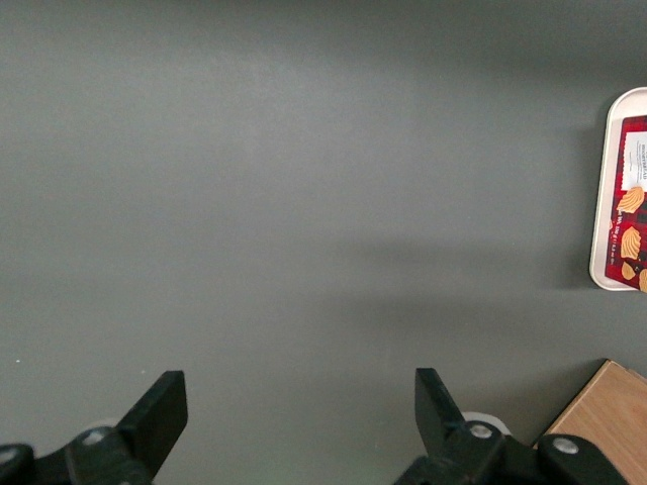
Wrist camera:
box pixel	(629, 218)
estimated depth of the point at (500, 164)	52 centimetres
